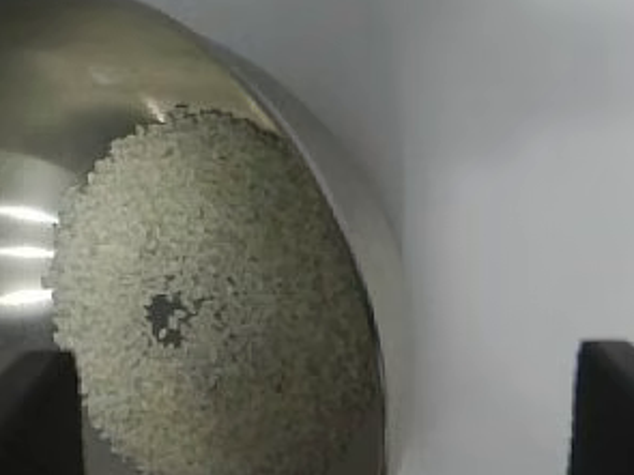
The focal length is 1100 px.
Give me the range from the camera to point x=289, y=132.
[A] 25.1 centimeters [B] 16.3 centimeters
[A]

i need the depth for point x=594, y=177
[A] 62.2 centimeters [B] 30.4 centimeters
[B]

what depth is point x=632, y=147 at
[A] 30.0 centimeters [B] 17.1 centimeters
[A]

Checking: how far is point x=297, y=375 from my camera right now?
[A] 17.9 centimeters [B] 9.4 centimeters [C] 65.4 centimeters [D] 34.2 centimeters
[D]

i need the depth for point x=523, y=37
[A] 144.9 centimeters [B] 14.3 centimeters [C] 66.9 centimeters [D] 30.9 centimeters
[D]

